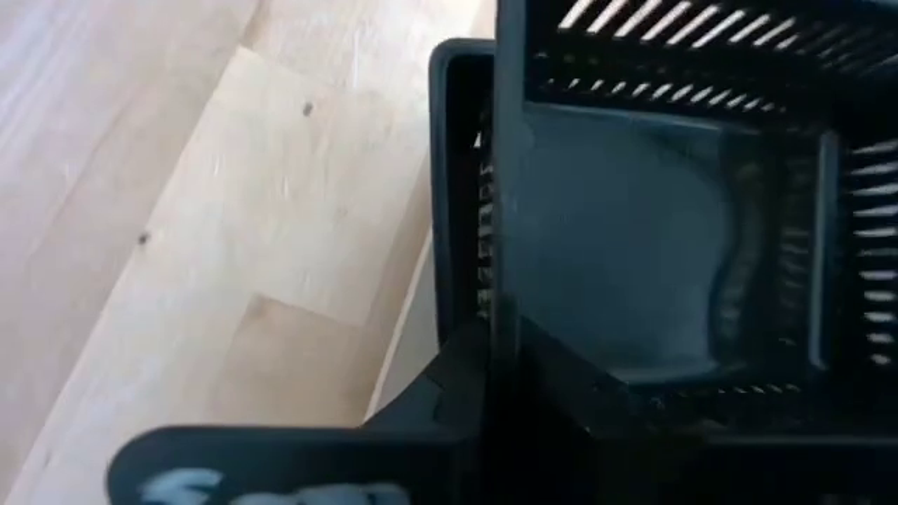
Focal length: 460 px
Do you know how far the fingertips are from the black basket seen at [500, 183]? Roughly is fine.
4 cm.
